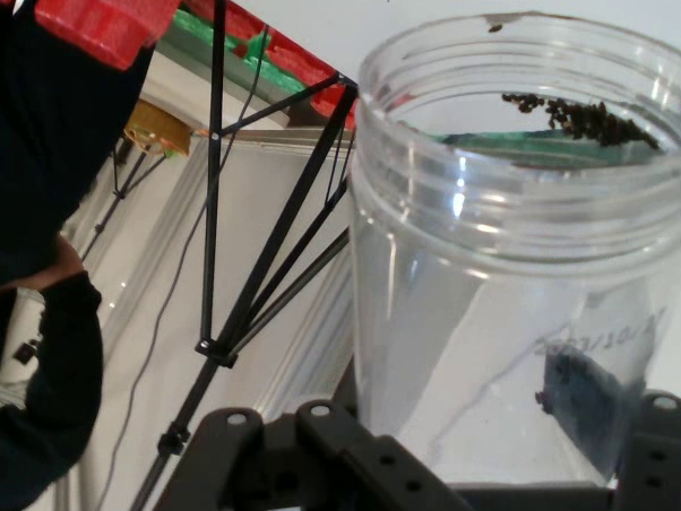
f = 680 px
(1) Is pixel 296,226 in front of pixel 114,17, as seen from the camera?
A) No
B) Yes
Solution: A
(2) What's the z-distance of pixel 173,71 from the camera?
A) 1.4 meters
B) 2.7 meters
Solution: A
(3) What distance separates pixel 110,348 from the camera?
A) 2.9 meters
B) 4.6 meters
C) 1.1 meters
D) 1.8 meters
Solution: A
(4) how far is it pixel 165,287 to pixel 114,17
A) 12.4 meters
B) 3.4 meters
C) 1.8 meters
D) 6.5 meters
Solution: C
(5) How far is pixel 148,361 located from pixel 173,71?
A) 1.3 meters
B) 2.6 meters
Solution: A
(6) Quick one: depth of pixel 165,287?
A) 3.7 meters
B) 2.5 meters
Solution: B
